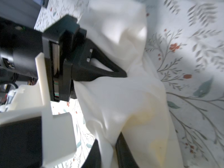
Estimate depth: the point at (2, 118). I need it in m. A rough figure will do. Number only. 0.06
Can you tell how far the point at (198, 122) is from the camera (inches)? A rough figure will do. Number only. 5
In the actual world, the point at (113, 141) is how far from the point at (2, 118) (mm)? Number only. 75
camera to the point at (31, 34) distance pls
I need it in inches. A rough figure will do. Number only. 4
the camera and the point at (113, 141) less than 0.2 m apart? yes
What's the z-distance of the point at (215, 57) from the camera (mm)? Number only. 126
